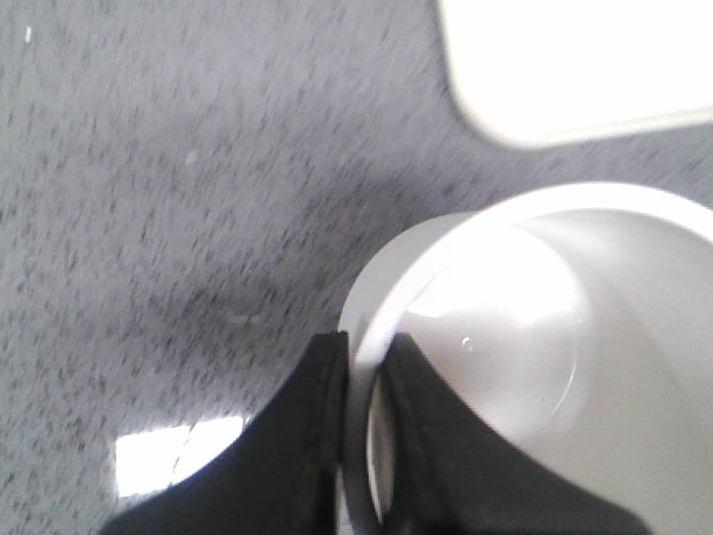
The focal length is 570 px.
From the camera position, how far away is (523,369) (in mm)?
181

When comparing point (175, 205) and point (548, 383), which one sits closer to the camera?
point (548, 383)

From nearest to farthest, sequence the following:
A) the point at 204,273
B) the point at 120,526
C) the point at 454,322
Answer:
the point at 120,526 → the point at 454,322 → the point at 204,273

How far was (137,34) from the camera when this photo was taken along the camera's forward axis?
0.767 feet

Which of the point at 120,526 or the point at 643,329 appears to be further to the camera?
the point at 643,329

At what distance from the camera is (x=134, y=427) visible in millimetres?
226

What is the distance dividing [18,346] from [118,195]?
0.223ft

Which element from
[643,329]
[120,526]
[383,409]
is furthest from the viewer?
[643,329]

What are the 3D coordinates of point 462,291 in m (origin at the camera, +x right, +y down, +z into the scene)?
(0.033, 0.007, 0.176)

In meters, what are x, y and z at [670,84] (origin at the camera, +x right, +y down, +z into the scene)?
(0.144, -0.084, 0.259)

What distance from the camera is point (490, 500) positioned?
0.063m

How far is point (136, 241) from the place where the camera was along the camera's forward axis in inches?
9.03

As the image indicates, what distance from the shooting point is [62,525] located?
0.221 meters

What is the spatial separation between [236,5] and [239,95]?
0.129 ft

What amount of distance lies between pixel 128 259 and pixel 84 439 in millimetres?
70

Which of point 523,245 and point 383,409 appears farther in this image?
point 523,245

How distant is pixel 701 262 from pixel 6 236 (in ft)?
0.765

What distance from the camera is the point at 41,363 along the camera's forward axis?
223mm

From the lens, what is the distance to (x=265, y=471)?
6.9 centimetres

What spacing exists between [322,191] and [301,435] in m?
0.171

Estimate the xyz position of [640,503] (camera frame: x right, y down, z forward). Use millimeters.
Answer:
(72, 60, 149)

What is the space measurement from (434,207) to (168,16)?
0.137m

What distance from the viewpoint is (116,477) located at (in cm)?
22.4
